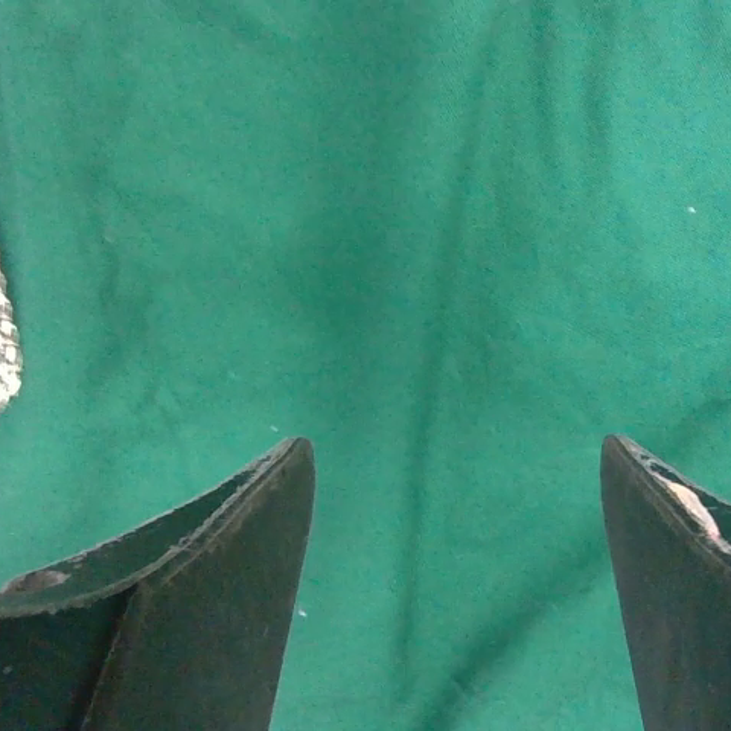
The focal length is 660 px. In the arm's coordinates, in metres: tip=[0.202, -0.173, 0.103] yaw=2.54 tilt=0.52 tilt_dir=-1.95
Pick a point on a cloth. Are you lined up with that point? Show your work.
Cloth: at (431, 235)
Going straight down, the gripper lands at: (487, 323)
Gap right in the picture ≈ -0.019 m
Gap up in the picture ≈ 0.032 m
Picture right, in the arm's axes = (cos(yaw), sin(yaw)) = (cos(2.54), sin(2.54)) = (-0.824, 0.566)
Picture up, in the arm's axes = (-sin(yaw), cos(yaw)) = (-0.566, -0.824)
Move = gap right × picture right + gap up × picture up = -0.019 × (-0.824, 0.566) + 0.032 × (-0.566, -0.824) = (-0.002, -0.037) m
New position = tip + move = (0.202, -0.173) + (-0.002, -0.037) = (0.200, -0.210) m
Distance to move = √((-0.002)² + (-0.037)²) = 0.037 m
Lined up (within 0.02 m)? 0.037 ≥ 0.02, so no
